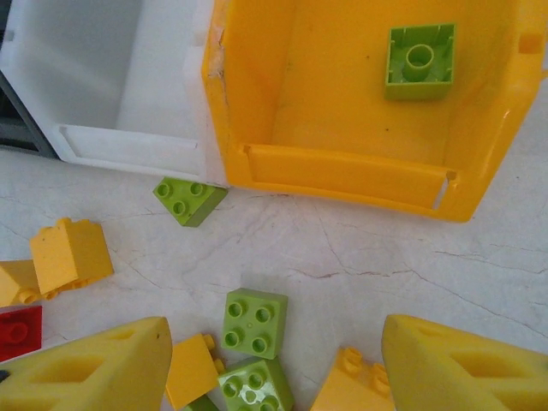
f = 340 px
### Gripper frame: the stray green brick near x=253, y=384's up/down offset from the tool axis? Report lengths in inches. Reply in plain English.
Should be 3.7 in down.

### Find the gripper displacement, left-right and up-down in the camera view, that aligns it with the white bin near x=104, y=72. Report lengths in inches. Reply in plain English.
Translate 4.6 in to the left and 2.1 in up.

### Am I to the right of the stray green brick near x=253, y=384, meaning I should slide left?
Yep.

### Where do I need to move, side to side and up and down, to be pointing at the orange-yellow bin near x=306, y=124? Report lengths in inches. Reply in plain English.
About 0.8 in to the right and 1.1 in up.

### What side-to-side motion aligns the claw with the green lego near x=253, y=325? Report lengths in inches. Reply in plain English.
Best guess: 0.4 in to the left.

